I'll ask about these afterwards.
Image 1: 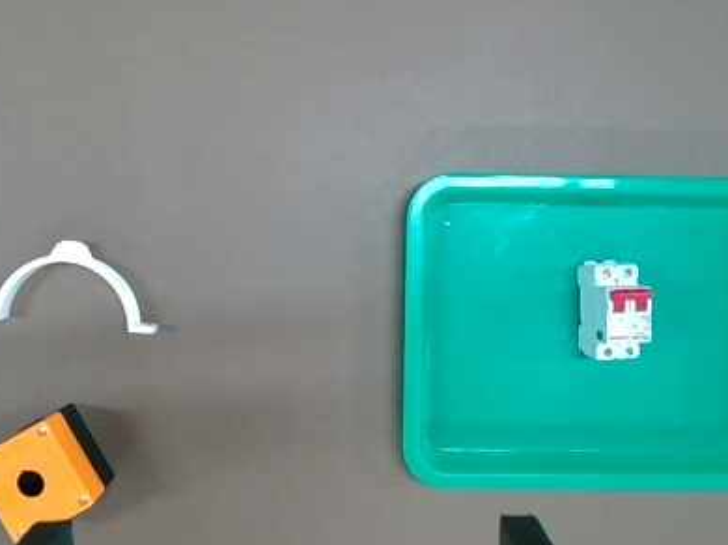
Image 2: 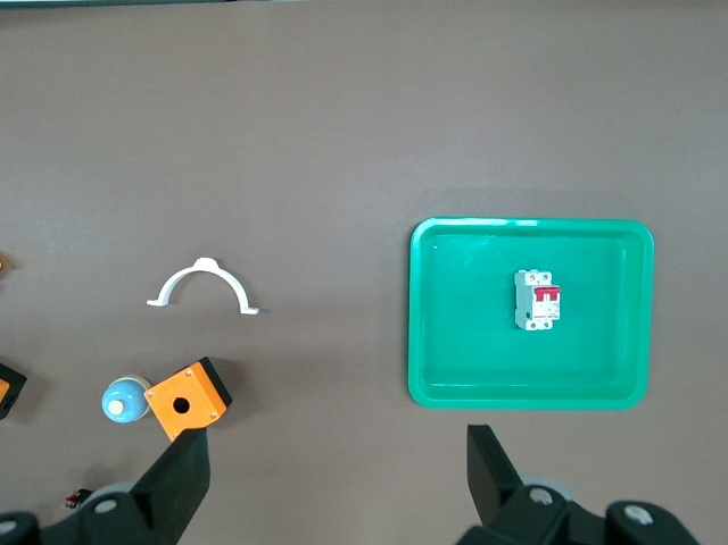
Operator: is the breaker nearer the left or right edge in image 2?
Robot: right
